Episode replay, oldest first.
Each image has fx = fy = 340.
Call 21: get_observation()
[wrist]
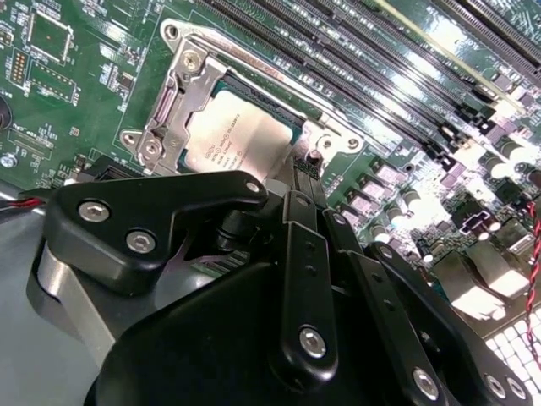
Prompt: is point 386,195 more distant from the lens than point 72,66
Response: yep

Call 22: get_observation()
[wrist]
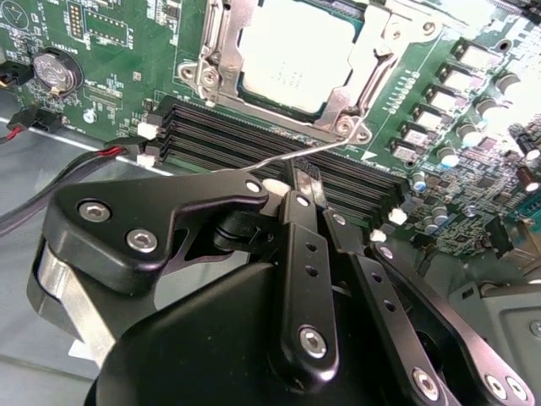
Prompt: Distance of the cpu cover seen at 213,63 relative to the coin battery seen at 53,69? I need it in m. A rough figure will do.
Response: ~0.08 m

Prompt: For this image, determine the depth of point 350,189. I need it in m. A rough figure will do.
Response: I'd estimate 0.20 m.

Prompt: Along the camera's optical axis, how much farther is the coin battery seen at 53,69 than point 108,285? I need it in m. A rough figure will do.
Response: My estimate is 0.10 m.

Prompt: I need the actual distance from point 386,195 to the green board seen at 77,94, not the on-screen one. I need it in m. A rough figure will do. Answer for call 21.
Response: Roughly 0.16 m.

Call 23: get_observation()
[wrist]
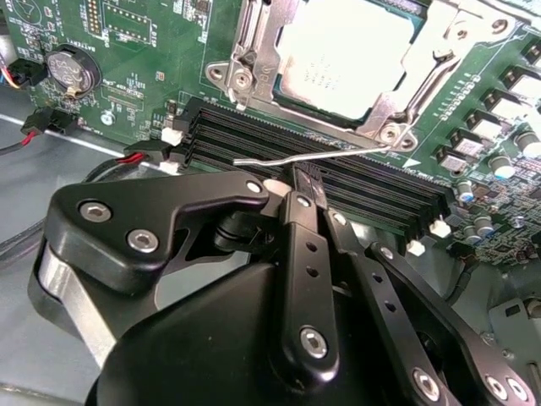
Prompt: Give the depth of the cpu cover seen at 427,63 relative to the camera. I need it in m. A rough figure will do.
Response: That's 0.12 m.

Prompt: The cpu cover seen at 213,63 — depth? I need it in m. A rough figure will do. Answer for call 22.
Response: Roughly 0.15 m from the viewpoint.

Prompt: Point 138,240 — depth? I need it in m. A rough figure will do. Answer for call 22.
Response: 0.07 m from the camera.

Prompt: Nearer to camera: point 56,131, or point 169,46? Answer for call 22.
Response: Going with point 169,46.

